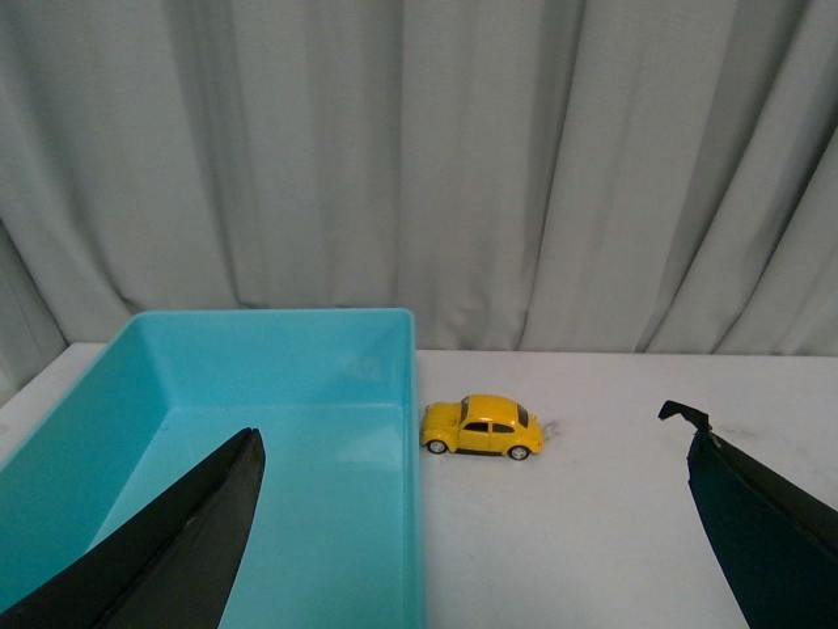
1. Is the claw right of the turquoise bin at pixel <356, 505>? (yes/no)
Yes.
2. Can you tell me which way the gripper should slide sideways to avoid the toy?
left
